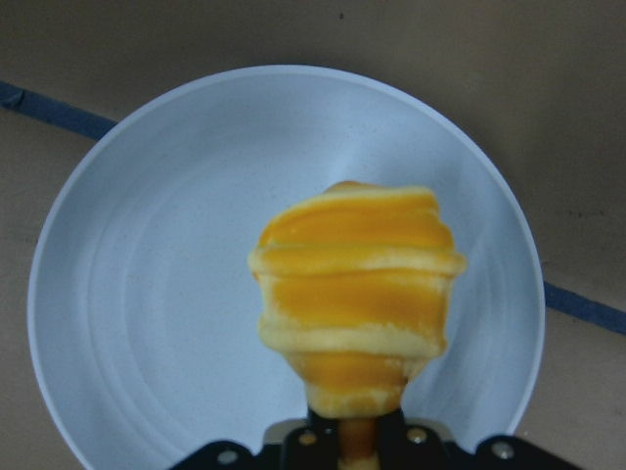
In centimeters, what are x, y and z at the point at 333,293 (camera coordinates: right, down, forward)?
(0.4, 1.6, 11.7)

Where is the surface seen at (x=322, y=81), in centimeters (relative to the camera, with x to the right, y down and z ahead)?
(0.1, -5.4, 16.2)

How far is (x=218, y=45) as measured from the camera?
0.18 m

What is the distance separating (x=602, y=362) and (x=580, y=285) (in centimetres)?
3.9

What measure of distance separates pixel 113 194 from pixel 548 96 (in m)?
0.18

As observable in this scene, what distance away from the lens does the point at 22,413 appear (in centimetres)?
20.3

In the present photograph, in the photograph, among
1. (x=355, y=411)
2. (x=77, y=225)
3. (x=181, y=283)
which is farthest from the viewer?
(x=181, y=283)

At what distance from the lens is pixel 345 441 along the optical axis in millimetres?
117

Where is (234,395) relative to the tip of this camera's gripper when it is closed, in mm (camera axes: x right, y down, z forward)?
(-48, 12, 40)

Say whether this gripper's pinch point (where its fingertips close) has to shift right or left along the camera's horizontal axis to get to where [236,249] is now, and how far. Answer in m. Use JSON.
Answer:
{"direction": "left", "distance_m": 0.046}

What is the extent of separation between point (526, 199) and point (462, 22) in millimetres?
78

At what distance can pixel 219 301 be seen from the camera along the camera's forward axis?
19.3 cm

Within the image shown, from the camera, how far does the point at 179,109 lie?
16.2 centimetres

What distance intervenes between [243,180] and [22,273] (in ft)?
0.34

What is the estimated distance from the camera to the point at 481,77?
18.6 centimetres

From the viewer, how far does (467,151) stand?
16.7 centimetres

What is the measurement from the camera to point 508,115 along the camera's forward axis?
0.618ft

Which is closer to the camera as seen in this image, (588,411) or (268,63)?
(268,63)

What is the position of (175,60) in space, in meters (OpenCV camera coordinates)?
(-0.058, -0.069, 0.182)

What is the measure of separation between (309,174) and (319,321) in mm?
84

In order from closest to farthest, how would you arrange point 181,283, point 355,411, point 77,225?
point 355,411 < point 77,225 < point 181,283

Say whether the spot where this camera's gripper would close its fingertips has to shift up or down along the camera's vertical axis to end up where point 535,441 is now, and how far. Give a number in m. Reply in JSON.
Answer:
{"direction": "down", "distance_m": 0.038}

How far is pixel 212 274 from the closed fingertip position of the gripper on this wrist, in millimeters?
77

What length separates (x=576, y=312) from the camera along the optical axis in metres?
0.20

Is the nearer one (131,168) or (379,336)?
(379,336)

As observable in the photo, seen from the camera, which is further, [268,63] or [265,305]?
[268,63]

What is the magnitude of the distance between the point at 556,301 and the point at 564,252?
22 mm
